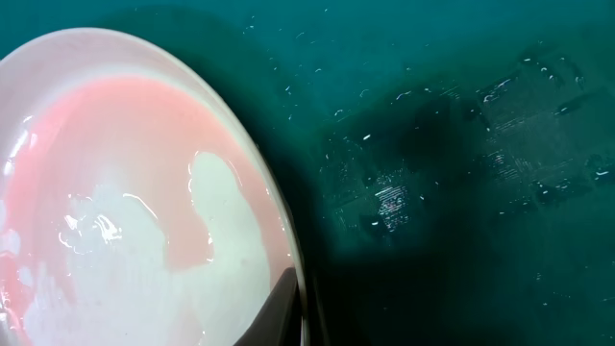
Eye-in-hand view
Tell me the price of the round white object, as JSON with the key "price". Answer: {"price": "can't tell from the photo"}
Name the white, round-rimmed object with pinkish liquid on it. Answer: It looks like a plate or shallow dish.
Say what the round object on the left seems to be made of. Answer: It seems to be made of a smooth, glossy material such as ceramic or plastic.
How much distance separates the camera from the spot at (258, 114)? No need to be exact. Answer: 11 cm
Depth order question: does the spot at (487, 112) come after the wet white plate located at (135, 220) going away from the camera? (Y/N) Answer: N
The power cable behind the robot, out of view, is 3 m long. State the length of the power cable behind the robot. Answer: The power cable behind the robot is 3 m long.
